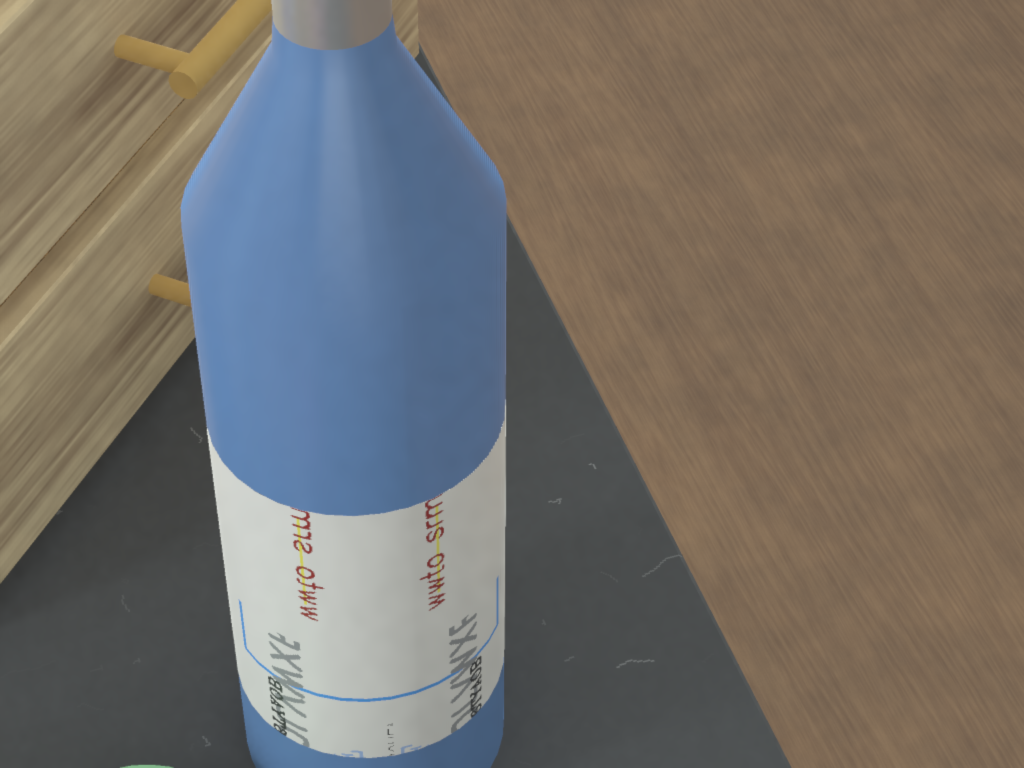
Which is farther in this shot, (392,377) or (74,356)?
(74,356)

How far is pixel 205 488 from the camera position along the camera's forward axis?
86.2 centimetres

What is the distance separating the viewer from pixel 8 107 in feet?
2.365

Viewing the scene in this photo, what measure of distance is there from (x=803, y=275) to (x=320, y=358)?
1280 millimetres

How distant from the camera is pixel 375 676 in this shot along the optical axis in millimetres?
698

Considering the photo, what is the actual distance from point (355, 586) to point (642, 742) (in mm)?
158

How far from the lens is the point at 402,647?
0.691 metres

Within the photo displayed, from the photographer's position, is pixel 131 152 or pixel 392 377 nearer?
pixel 392 377

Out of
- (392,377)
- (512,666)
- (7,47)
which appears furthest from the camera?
(512,666)

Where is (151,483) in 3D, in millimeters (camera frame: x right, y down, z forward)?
(-135, 37, 864)

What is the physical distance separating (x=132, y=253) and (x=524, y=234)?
106.5 centimetres

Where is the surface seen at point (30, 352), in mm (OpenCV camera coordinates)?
(-163, -11, 781)

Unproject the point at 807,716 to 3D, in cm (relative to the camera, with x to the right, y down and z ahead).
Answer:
(19.8, 22.2, 153.9)

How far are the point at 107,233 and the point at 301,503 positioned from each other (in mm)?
201

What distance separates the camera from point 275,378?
612 mm

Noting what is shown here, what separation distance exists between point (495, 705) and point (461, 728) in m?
0.022

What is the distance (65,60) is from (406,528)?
0.677 ft

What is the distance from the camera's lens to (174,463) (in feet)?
2.857

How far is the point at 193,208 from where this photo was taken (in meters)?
0.610

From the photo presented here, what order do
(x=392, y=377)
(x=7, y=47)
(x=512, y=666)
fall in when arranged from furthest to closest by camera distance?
1. (x=512, y=666)
2. (x=7, y=47)
3. (x=392, y=377)

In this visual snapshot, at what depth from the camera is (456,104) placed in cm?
200.0

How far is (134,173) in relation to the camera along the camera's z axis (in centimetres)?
82.5
